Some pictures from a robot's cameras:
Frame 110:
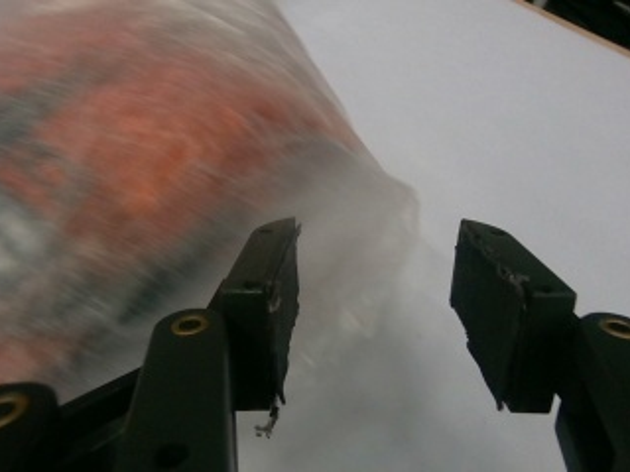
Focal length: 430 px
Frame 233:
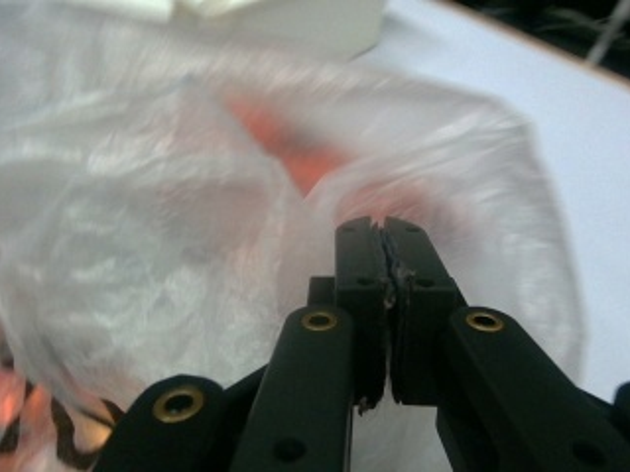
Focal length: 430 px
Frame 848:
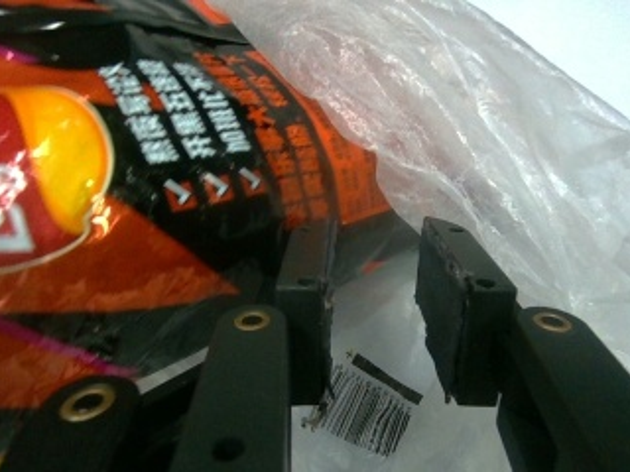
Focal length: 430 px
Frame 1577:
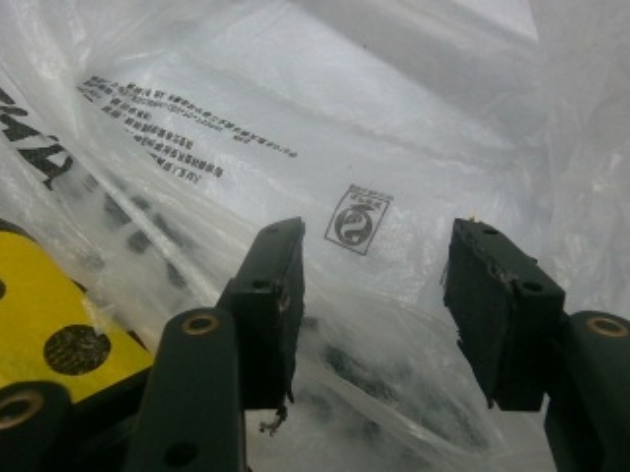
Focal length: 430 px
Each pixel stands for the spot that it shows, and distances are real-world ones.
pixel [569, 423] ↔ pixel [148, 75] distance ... 20 cm.
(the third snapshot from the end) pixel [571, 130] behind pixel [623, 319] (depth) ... 9 cm.
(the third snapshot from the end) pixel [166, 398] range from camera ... 6 cm.
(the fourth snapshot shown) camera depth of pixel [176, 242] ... 15 cm.
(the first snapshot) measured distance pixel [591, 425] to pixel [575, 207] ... 22 cm.
